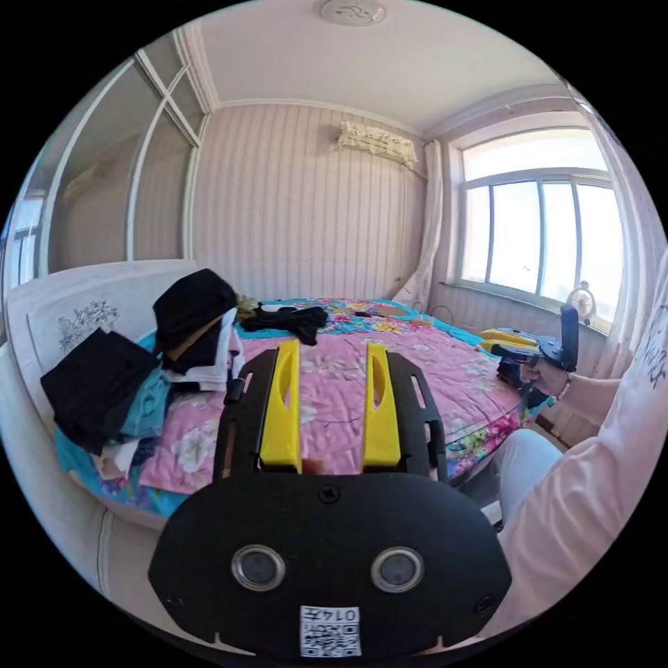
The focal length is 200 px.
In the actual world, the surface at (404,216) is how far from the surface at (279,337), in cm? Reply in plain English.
The actual distance between the surface at (404,216) and the surface at (279,337) is close to 202.5 cm.
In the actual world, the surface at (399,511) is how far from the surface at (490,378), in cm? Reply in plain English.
The actual distance between the surface at (399,511) and the surface at (490,378) is close to 89.4 cm.
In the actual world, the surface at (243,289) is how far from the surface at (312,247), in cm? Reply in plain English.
The actual distance between the surface at (243,289) and the surface at (312,247) is close to 81.7 cm.
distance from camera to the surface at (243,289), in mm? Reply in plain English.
The camera is separated from the surface at (243,289) by 1799 mm.
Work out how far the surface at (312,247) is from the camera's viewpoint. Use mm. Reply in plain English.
Measured from the camera, the surface at (312,247) is 1830 mm away.
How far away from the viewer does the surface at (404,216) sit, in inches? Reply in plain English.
The distance between the lens and the surface at (404,216) is 75.6 in.
